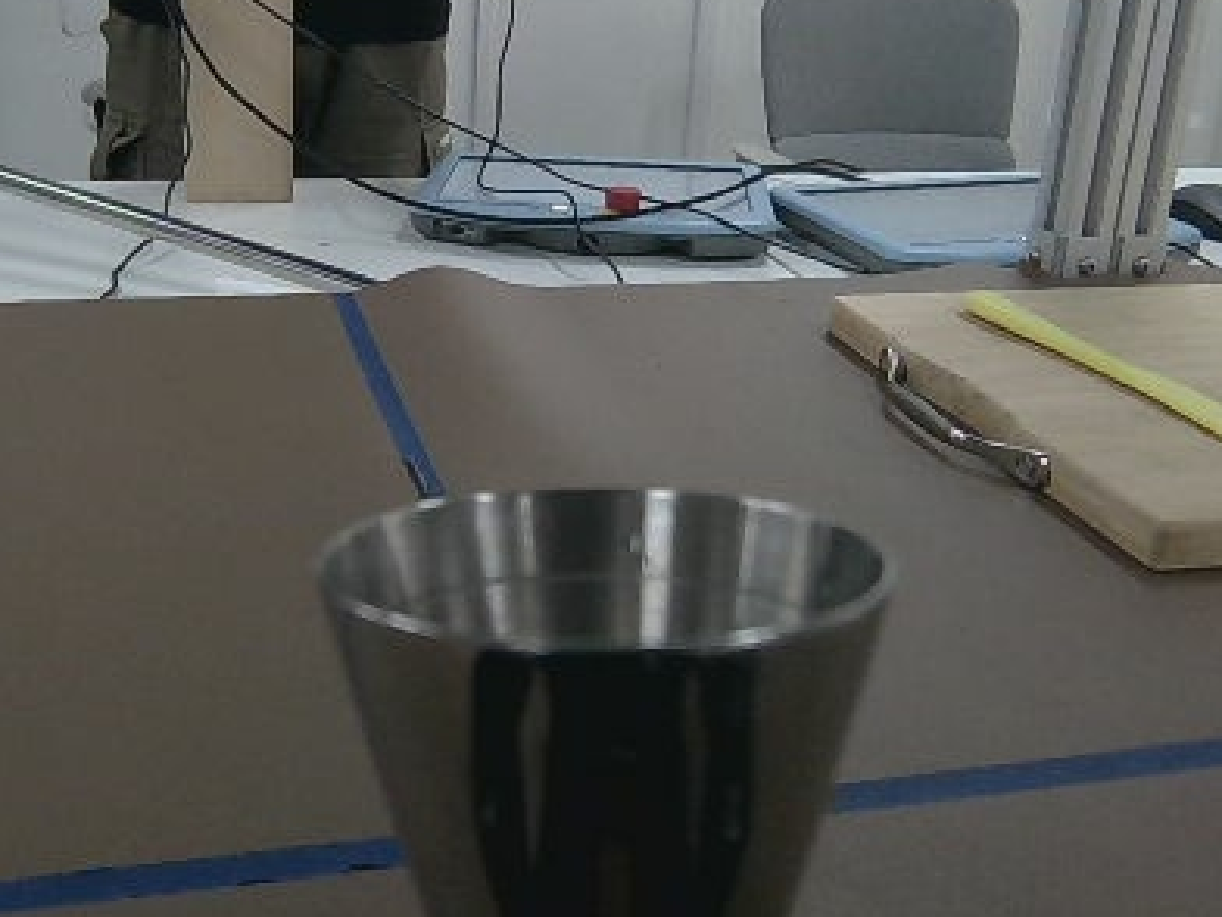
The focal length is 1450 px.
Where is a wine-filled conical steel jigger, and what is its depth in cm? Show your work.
Location: (621, 793)
Endpoints: (378, 770), (830, 770)
Size in pixels = 830 - 378 = 452 px
Real size: about 5.8 cm
Distance = focal length * real size / size in pixels = 1450 * 5.8 / 452 = 18.6 cm
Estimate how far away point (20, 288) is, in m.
1.018
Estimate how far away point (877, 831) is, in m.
0.328
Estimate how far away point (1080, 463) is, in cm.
48.9
